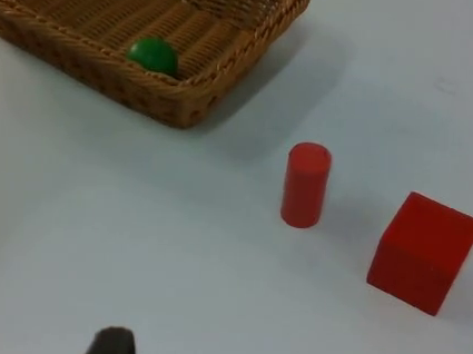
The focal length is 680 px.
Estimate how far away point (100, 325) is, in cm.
44.0
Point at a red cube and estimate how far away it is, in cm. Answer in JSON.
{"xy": [424, 252], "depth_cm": 40.5}
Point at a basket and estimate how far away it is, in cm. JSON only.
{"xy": [134, 11], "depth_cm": 65.7}
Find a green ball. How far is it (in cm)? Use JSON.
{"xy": [153, 56], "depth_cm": 54.0}
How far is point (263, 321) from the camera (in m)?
0.44
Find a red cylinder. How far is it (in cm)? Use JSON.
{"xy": [305, 185], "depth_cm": 45.2}
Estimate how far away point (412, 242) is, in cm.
41.1
